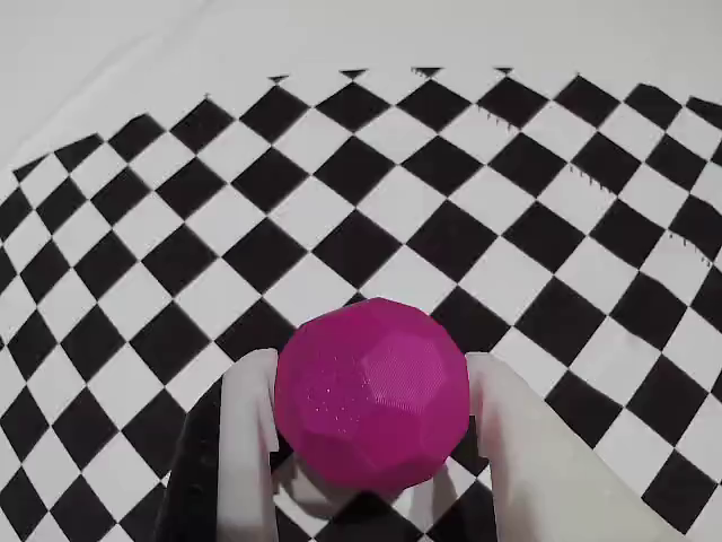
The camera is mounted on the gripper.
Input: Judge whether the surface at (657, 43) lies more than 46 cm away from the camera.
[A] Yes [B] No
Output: B
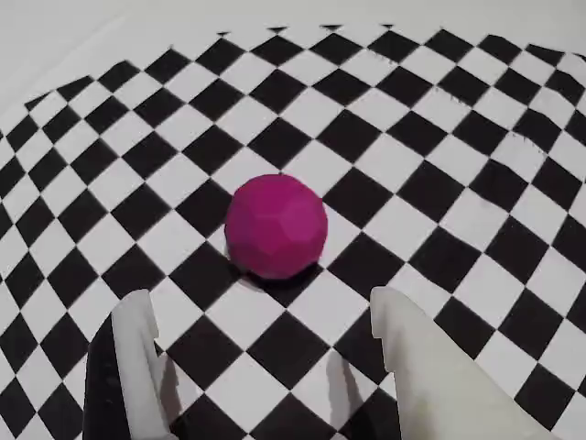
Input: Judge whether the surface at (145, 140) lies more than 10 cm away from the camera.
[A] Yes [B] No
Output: A
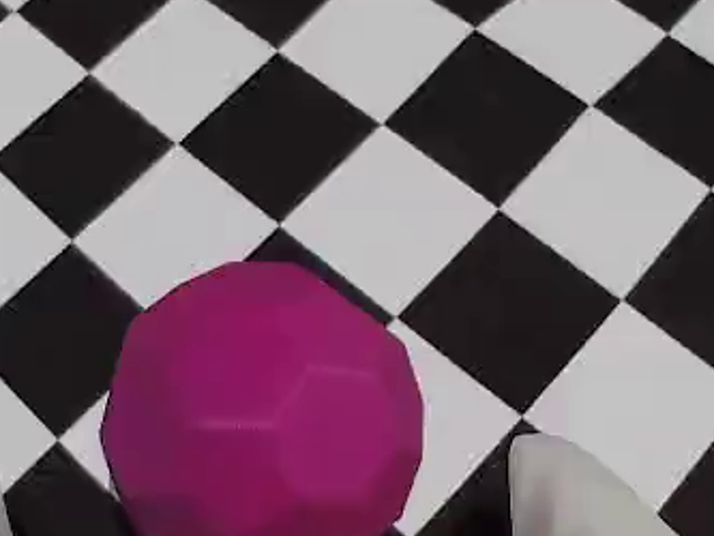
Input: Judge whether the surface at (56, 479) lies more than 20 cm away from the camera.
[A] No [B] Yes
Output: A
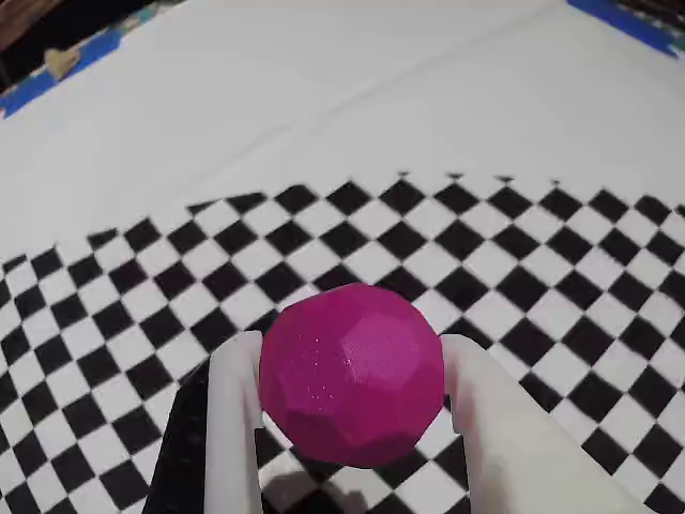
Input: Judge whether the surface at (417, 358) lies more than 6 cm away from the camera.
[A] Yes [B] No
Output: A
